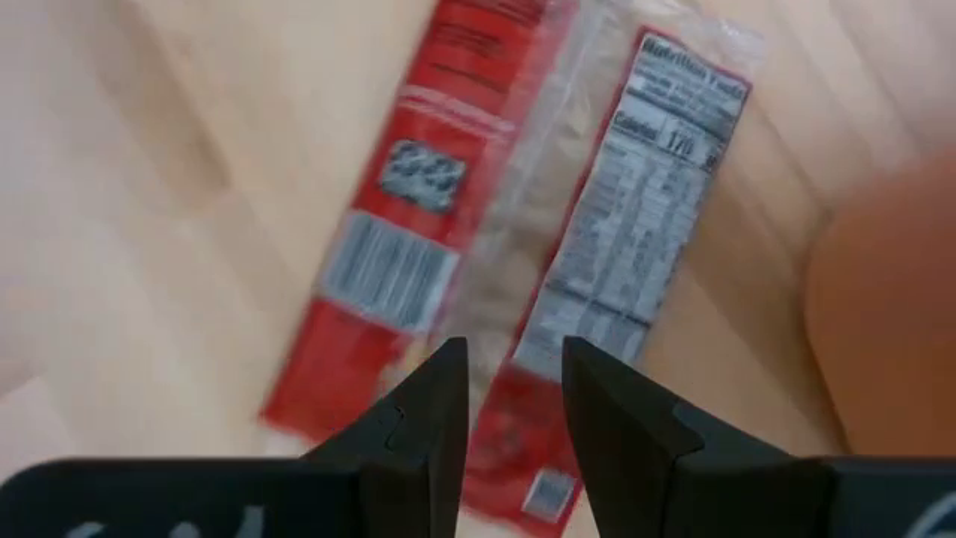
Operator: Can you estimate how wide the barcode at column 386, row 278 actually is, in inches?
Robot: 1.5 in
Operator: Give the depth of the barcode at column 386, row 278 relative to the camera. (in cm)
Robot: 14.8 cm
